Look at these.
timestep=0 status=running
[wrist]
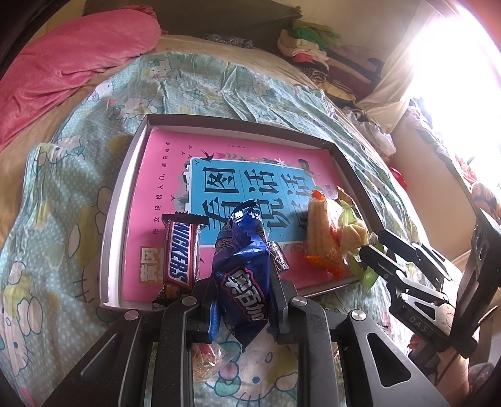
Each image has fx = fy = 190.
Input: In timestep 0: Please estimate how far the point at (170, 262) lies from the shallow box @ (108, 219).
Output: About 60mm.
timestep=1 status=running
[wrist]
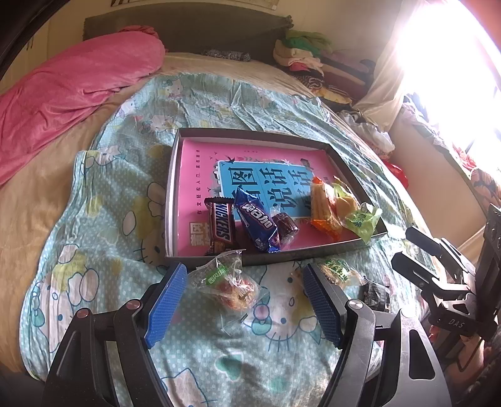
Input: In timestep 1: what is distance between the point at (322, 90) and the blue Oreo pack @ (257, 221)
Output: About 1681mm.
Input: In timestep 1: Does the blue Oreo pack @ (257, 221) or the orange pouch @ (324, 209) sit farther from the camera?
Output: The orange pouch.
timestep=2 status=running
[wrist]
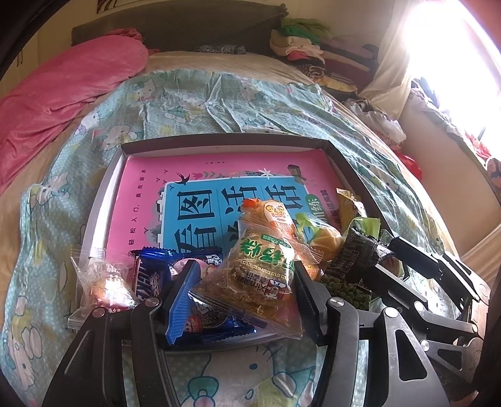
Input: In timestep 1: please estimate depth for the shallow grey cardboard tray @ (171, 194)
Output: About 215mm.
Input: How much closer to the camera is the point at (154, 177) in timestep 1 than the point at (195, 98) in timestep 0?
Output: 74mm.
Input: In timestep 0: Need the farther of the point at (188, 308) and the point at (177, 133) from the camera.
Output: The point at (177, 133).
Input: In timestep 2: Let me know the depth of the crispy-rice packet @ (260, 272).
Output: About 98mm.
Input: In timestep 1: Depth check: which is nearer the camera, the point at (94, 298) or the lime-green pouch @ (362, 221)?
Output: The point at (94, 298).
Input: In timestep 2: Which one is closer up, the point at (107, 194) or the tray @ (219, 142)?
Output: The point at (107, 194).
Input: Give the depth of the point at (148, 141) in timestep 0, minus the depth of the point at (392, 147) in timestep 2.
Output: -819mm.
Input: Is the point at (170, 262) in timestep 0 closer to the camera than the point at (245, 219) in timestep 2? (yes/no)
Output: Yes.
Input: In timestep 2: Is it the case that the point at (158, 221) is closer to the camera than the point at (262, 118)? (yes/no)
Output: Yes.
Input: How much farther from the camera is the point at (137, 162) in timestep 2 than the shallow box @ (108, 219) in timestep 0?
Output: 94mm.
